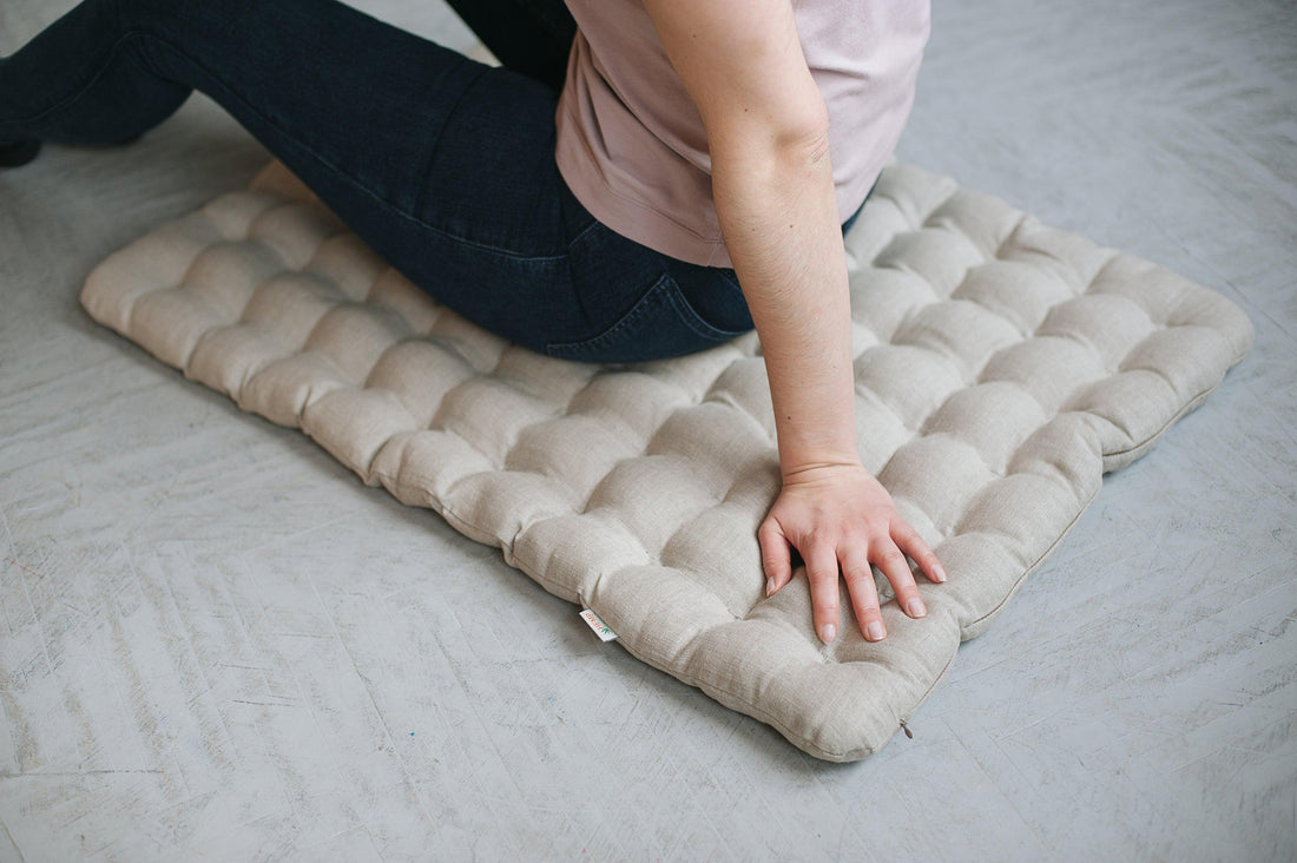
Query: How far is the tufted floor cushion at 699,436 from me, looking through this camera?
Result: Roughly 112.4 cm from the viewpoint.
